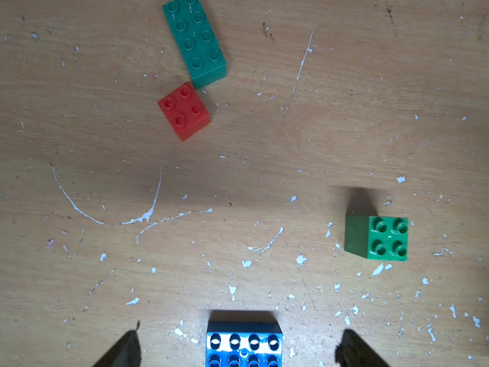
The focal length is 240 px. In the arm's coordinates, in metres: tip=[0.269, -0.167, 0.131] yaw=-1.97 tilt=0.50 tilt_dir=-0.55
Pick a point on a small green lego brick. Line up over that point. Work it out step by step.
Small green lego brick: pixel (193, 32)
Where the gripper would land: (221, 265)
Offset right in the image ≈ -0.022 m
Offset up in the image ≈ 0.187 m
Image right, in the arm's axes = (cos(yaw), sin(yaw)) = (cos(-1.97), sin(-1.97)) = (-0.389, -0.921)
Image up, in the arm's axes = (-sin(yaw), cos(yaw)) = (0.921, -0.389)
Move = offset right × image right + offset up × image up = -0.022 × (-0.389, -0.921) + 0.187 × (0.921, -0.389) = (0.181, -0.052) m
New position = tip + move = (0.269, -0.167) + (0.181, -0.052) = (0.450, -0.219) m
Length of the move = √(0.181² + (-0.052)²) = 0.188 m
Lined up to begin with (within 0.02 m)? 0.188 ≥ 0.02, so no
